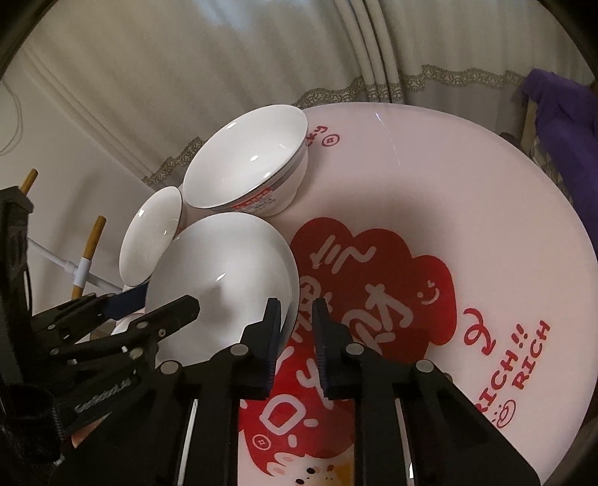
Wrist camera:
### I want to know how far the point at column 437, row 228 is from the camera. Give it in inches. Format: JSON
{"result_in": 5.2}

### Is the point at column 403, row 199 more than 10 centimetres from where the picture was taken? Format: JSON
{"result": true}

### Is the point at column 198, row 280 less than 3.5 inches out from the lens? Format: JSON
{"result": false}

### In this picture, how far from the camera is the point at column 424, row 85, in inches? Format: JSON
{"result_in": 22.2}

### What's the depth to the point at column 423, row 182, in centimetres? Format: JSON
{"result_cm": 15.1}

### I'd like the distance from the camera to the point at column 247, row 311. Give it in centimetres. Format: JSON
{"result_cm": 15.3}

